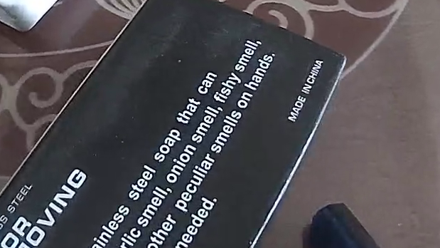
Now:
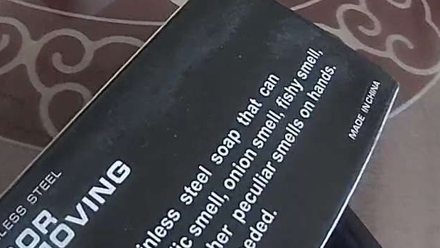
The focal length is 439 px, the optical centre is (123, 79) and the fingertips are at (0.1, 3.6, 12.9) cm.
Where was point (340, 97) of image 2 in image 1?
[279, 84]
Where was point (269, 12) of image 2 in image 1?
[207, 11]
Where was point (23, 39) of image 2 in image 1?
[2, 87]
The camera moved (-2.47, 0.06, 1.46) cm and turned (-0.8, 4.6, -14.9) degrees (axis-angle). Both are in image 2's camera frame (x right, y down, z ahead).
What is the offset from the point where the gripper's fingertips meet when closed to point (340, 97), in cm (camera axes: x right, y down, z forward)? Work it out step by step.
Match in image 1: (279, 84)
Lens distortion: too large to triangulate
Depth ≈ 9.7 cm
Right of the camera ≈ 5.3 cm
Down from the camera ≈ 0.4 cm
From the fingertips = (right, down, depth) - fingertips = (5.3, 0.4, 9.7) - (0.1, 3.6, 12.9) = (5.2, -3.2, -3.2) cm
Between the fingers? no
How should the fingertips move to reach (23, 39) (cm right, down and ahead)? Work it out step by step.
Match in image 1: (2, 87)
Lens distortion: small
Without the rotation = (2, 87) rotated by (0.8, -4.6, 14.9) degrees = (-34, 44)
Shift in x = -34 - 23 = -57 px
Pixels from centre = -34 - 123 = -157 px
Depth = (focal length * move right - pixels from centre * move ahead) / shift = (439 * (-2.47) - (-157) * 1.46) / (-57) = (-1084.33 - (-229.22)) / (-57) = -855.11 / (-57) = 15.0 cm
Right of the camera = (x - centre x) * depth / focal length = (23 - 123) * 15.0 / 439 = -3.4 cm
Down from the camera = (y - centre y) * depth / focal length = (39 - 79) * 15.0 / 439 = -1.4 cm
From the fingertips = (right, down, depth) - fingertips = (-3.4, -1.4, 15.0) - (0.1, 3.6, 12.9) = (-3.5, -5.0, 2.1) cm
Between the fingers? no
